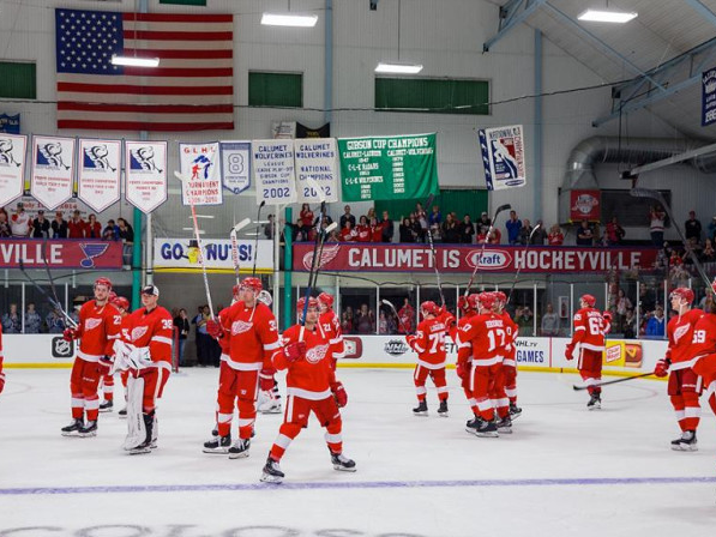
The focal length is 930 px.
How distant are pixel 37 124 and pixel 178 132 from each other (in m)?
4.03

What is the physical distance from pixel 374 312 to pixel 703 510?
61.7 feet

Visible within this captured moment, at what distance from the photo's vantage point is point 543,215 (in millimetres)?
29475

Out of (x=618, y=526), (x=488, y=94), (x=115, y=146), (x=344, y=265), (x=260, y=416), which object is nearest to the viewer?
(x=618, y=526)

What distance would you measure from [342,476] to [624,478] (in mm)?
2496

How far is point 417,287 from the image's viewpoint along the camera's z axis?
25462mm

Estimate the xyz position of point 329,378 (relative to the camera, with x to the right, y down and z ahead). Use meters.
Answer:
(-0.25, 0.96, 8.16)

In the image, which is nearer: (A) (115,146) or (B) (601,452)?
(B) (601,452)

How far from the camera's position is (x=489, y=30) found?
29360 mm

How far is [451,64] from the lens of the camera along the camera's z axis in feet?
95.6

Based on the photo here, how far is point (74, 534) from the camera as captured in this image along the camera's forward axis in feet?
19.7

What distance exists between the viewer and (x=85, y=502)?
6962 millimetres

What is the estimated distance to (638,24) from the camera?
2504cm

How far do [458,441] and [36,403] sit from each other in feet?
23.2

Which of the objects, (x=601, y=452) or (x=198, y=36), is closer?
(x=601, y=452)

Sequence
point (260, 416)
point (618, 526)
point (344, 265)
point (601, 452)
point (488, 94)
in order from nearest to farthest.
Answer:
point (618, 526), point (601, 452), point (260, 416), point (344, 265), point (488, 94)

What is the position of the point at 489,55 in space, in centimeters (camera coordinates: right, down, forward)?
(414, -669, 2941)

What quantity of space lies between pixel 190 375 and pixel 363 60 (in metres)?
12.6

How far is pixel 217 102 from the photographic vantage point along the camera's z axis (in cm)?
2697

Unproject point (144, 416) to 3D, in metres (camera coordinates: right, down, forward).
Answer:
(-2.17, 1.50, 9.42)

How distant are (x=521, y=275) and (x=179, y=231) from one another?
31.3ft

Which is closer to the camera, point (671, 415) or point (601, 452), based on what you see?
point (601, 452)

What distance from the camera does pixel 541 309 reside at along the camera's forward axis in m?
26.3
